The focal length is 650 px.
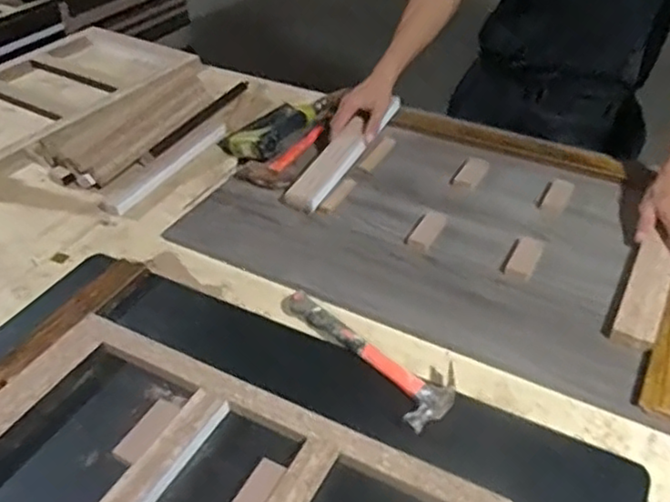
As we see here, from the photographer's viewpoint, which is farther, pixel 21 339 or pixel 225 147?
pixel 225 147

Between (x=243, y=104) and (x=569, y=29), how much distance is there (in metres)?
0.692

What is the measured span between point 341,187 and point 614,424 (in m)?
0.558

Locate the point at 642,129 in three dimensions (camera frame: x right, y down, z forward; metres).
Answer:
(0.581, -0.230, 1.228)

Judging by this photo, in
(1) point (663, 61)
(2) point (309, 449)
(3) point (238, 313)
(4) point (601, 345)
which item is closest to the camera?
(2) point (309, 449)

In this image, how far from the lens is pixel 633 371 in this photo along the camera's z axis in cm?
78.8

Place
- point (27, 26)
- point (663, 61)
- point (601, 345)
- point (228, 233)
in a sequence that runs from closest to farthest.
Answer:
point (601, 345)
point (228, 233)
point (663, 61)
point (27, 26)

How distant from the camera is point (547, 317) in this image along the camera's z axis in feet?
2.868

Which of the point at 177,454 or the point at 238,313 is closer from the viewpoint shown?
the point at 177,454

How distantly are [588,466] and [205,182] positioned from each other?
2.558ft

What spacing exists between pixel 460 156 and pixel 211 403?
64.3 centimetres

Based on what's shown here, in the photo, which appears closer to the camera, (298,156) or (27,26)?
(298,156)

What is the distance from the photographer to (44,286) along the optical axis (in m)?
0.952

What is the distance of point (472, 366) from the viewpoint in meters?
0.843

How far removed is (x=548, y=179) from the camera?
110.3cm

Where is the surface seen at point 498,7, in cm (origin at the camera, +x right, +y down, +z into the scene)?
(30.7, -45.7, 122.1)

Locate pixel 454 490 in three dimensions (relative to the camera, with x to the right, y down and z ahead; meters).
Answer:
(0.121, 0.242, 0.656)

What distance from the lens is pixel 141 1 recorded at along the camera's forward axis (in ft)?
8.495

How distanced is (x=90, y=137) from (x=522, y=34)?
0.810 metres

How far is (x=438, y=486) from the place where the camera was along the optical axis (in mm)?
659

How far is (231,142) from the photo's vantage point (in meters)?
1.215

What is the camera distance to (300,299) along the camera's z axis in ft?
2.922

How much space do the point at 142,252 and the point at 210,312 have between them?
173 millimetres
